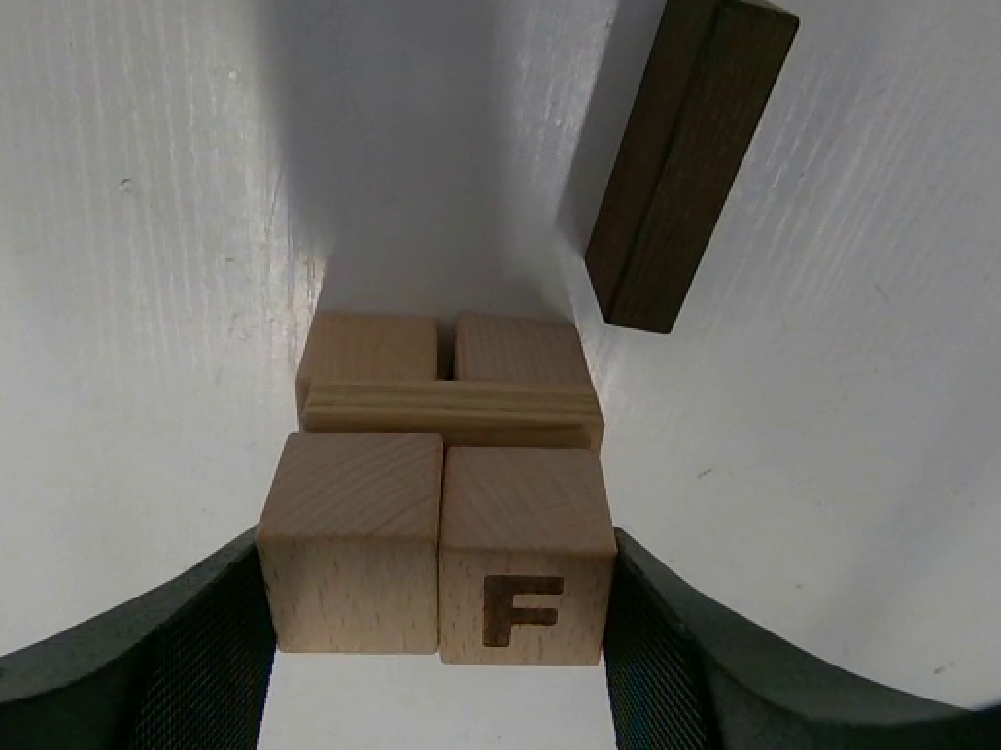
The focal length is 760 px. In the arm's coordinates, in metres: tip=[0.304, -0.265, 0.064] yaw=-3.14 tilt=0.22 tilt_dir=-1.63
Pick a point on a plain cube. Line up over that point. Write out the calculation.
Plain cube: at (346, 539)
Spot straight below the gripper: (441, 536)
Error right in the image ~ -0.014 m
Error up in the image ~ 0.017 m
Image right, in the arm's axes = (cos(yaw), sin(yaw)) = (cos(-3.14), sin(-3.14)) = (-1.000, -0.002)
Image up, in the arm's axes = (-sin(yaw), cos(yaw)) = (0.002, -1.000)
Move = error right * image right + error up * image up = -0.014 * (-1.000, -0.002) + 0.017 * (0.002, -1.000) = (0.014, -0.017) m
Target = tip + move = (0.304, -0.265) + (0.014, -0.017) = (0.318, -0.282) m
Distance to move = sqrt(0.014**2 + (-0.017)**2) = 0.022 m
Lined up before the move (within 0.02 m)? 0.022 >= 0.02, so no
